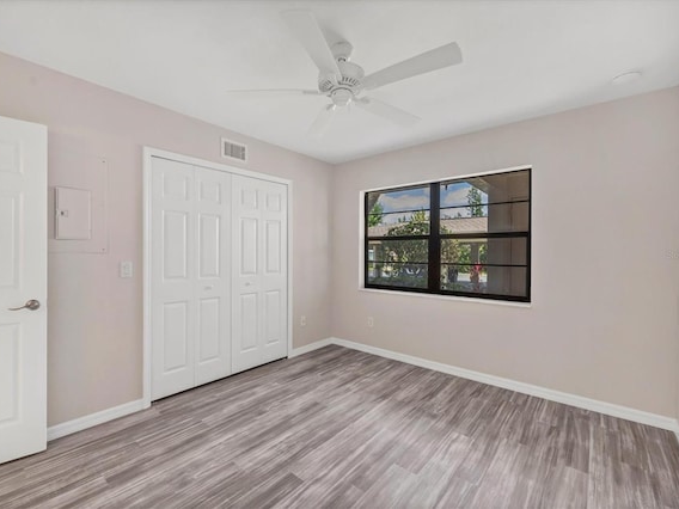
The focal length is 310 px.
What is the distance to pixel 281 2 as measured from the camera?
161cm

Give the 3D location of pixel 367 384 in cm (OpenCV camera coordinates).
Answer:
(28, 136, 323)

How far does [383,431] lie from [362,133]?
9.47 feet

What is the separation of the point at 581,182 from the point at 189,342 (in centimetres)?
394

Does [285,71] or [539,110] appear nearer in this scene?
[285,71]

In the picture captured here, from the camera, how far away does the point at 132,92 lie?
2496 millimetres

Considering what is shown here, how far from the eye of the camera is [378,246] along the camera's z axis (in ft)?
14.5

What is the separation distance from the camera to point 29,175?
1966 millimetres

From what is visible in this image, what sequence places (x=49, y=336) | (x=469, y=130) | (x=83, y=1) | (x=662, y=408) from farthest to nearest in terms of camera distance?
(x=469, y=130) → (x=662, y=408) → (x=49, y=336) → (x=83, y=1)

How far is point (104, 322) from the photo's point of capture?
2.41 m

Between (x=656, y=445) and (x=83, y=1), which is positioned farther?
(x=656, y=445)

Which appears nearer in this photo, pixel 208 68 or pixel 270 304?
pixel 208 68

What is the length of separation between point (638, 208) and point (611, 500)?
2131 millimetres

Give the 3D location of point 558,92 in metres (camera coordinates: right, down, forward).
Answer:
(1.76, -1.31, 2.57)

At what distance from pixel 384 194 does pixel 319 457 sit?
129 inches

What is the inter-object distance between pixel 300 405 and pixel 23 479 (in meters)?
1.83

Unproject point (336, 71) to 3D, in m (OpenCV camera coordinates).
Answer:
(-0.02, -1.05, 1.76)

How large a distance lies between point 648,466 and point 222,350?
3.48 meters

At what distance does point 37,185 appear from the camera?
78.8 inches

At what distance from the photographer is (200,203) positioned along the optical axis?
10.0ft

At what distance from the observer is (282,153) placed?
3886mm

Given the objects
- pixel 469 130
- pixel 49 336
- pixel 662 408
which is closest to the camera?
pixel 49 336

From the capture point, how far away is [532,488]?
6.09 ft
